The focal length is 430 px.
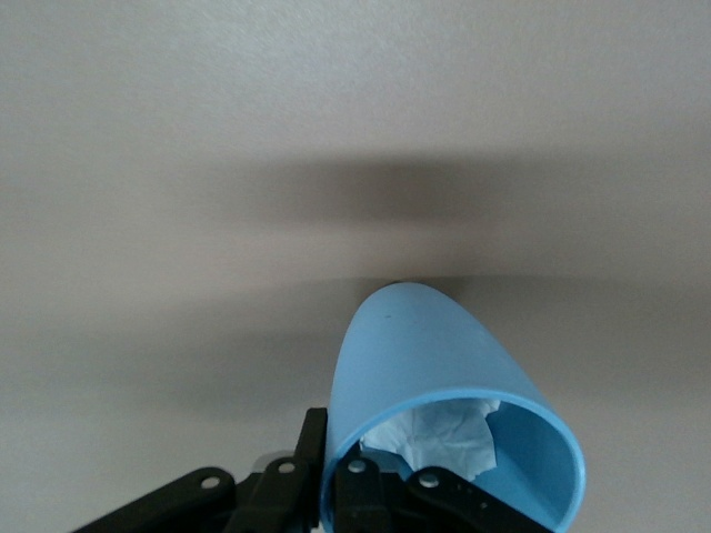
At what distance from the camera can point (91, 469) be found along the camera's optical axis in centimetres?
27.1

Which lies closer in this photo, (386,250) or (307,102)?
(307,102)

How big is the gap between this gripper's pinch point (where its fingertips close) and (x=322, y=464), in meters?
0.03

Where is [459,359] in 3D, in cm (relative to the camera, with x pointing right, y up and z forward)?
(3.1, -2.7, 13.2)

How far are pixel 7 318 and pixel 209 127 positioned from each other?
6.13 inches

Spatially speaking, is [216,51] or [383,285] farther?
[383,285]

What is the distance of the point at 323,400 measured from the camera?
250 mm

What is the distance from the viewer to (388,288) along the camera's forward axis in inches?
8.59

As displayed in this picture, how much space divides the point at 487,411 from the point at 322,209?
0.380ft

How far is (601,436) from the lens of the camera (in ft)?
0.86

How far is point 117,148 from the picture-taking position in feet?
0.64

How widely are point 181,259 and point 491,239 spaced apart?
0.509 ft

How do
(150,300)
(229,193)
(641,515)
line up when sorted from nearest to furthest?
(229,193)
(150,300)
(641,515)

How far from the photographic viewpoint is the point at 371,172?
0.20 m

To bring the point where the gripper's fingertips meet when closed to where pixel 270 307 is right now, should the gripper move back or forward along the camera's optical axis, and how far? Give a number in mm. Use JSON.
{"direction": "forward", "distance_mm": 63}

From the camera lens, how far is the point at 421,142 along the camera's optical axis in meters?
0.20

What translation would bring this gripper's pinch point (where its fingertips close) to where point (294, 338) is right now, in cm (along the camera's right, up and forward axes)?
(-2.4, 2.6, 7.0)

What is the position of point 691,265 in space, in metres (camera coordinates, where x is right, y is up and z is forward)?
(0.170, 0.003, 0.218)

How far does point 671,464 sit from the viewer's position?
271 millimetres

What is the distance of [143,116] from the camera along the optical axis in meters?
0.19

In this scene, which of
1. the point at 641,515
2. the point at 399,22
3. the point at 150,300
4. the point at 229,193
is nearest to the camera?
the point at 399,22

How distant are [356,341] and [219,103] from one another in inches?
4.70

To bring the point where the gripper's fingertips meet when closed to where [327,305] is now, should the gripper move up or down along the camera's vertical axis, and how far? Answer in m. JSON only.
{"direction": "up", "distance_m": 0.044}

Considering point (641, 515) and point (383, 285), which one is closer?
point (383, 285)

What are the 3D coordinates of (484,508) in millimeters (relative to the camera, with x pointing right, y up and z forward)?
(29, -55, 98)

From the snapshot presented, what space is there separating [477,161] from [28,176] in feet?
0.69

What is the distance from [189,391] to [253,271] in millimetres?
87
